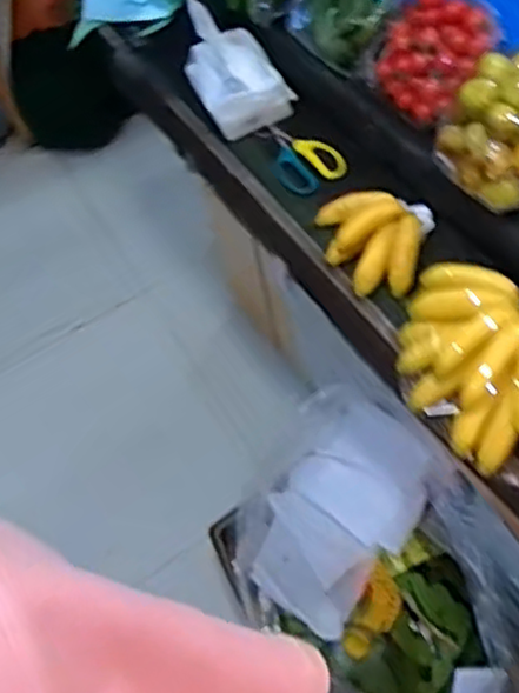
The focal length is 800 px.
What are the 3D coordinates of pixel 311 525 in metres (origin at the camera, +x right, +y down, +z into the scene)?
(0.089, 0.277, 1.355)

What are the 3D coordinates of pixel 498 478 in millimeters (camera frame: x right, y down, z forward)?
(216, 115, 733)

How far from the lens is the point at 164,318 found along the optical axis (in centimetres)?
211.0

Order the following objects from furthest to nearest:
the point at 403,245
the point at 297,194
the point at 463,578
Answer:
the point at 463,578 > the point at 297,194 > the point at 403,245

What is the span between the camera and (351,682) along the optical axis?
4.137 ft

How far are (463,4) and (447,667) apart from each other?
95.0cm

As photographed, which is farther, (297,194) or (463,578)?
(463,578)

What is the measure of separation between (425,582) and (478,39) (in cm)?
85.1

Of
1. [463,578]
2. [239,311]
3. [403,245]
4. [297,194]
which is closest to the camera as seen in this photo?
[403,245]

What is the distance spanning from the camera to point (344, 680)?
4.141ft

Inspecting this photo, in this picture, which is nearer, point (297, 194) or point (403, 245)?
point (403, 245)

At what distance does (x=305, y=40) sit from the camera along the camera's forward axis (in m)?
1.001

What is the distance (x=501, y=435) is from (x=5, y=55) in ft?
6.287

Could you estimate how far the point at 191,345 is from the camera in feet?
6.728

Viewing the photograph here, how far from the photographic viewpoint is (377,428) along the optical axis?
1.319 meters

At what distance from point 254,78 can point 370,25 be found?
0.177 metres

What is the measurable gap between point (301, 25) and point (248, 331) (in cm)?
100.2

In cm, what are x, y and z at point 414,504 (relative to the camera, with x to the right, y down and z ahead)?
(24.8, 23.9, 130.1)

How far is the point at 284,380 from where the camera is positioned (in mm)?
1884

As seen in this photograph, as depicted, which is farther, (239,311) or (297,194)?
(239,311)

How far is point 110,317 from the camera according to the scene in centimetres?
217.3

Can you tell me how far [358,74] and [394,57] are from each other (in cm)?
7.2

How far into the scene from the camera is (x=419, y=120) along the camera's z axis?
34.63 inches
